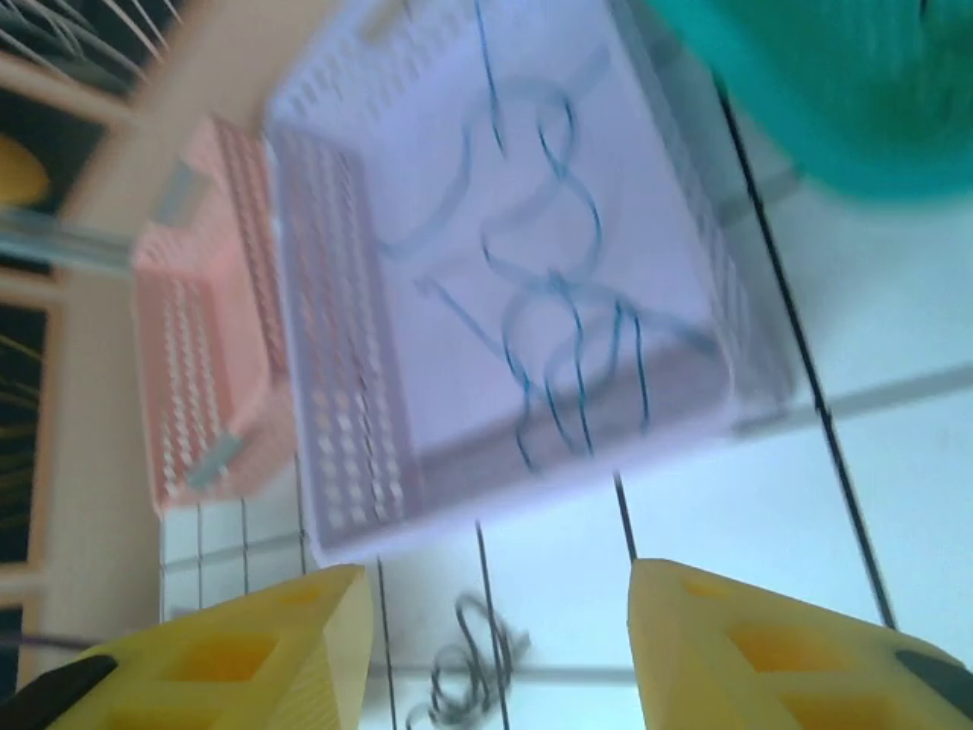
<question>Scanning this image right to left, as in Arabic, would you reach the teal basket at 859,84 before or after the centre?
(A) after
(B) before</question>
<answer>(B) before</answer>
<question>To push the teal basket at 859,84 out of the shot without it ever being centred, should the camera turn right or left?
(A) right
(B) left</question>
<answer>(B) left</answer>
